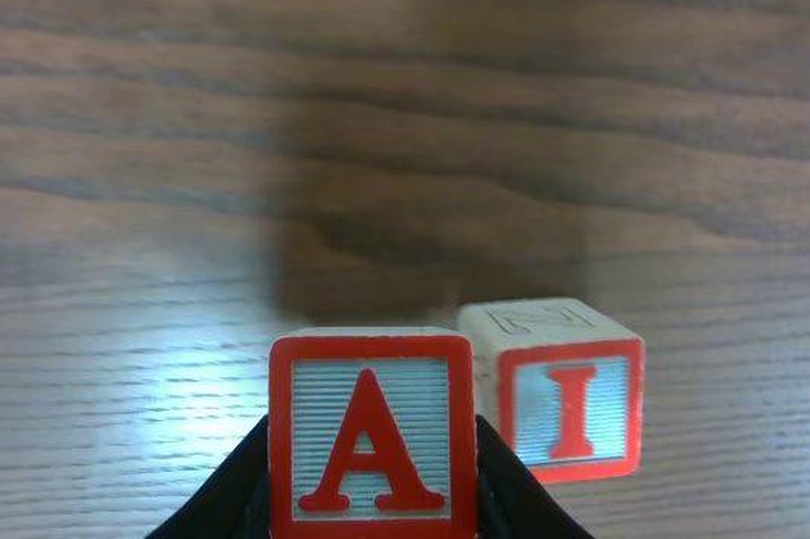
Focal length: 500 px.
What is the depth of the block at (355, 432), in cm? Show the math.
Physical span ≈ 3.0 cm
Opposite edges: (269, 432), (474, 432)
Apparent span = 474 - 269 = 205 px
Depth = focal length · physical span / apparent span = 500 · 3.0 / 205 = 7.3 cm
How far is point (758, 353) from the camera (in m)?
0.131
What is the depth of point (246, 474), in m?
0.069
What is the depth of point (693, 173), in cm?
12.0
